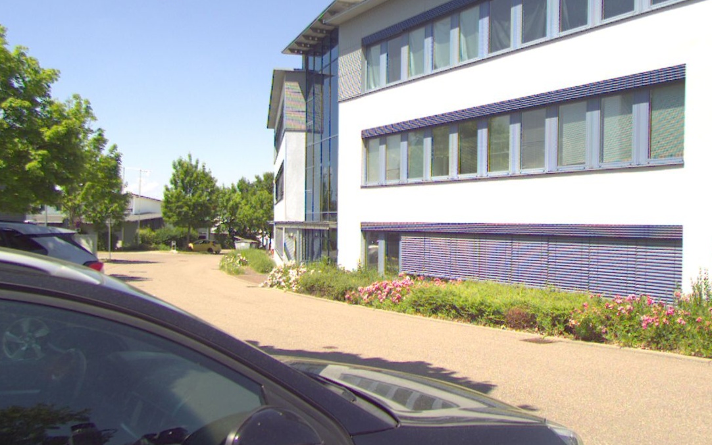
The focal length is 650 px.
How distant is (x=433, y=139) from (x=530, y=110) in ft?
13.3

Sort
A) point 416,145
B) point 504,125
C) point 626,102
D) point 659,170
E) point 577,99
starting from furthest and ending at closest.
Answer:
point 416,145
point 504,125
point 577,99
point 626,102
point 659,170

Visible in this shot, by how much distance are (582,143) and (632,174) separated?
180cm

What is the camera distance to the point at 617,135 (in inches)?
593

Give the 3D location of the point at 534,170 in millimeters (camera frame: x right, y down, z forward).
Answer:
(4617, -1301, 16880)

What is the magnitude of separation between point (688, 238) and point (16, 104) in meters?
20.9

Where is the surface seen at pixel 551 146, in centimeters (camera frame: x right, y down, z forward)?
(495, -184, 1655)

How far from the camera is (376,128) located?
2293cm

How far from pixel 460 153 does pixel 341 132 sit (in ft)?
17.8

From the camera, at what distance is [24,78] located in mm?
24350

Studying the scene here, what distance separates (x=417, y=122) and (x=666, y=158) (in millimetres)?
8615

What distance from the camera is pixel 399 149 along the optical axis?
22035 mm

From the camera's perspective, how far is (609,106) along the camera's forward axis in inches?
597

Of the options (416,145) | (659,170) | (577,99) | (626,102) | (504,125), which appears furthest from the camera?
(416,145)

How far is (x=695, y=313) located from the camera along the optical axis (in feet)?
33.4

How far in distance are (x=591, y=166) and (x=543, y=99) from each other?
7.61ft

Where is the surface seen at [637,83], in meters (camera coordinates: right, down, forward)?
(6.19, -2.93, 14.37)

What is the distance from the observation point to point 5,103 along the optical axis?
72.7ft

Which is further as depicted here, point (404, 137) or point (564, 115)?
point (404, 137)

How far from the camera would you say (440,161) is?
20.9 m

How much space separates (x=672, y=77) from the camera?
13694 mm

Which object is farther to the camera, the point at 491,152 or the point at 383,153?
the point at 383,153
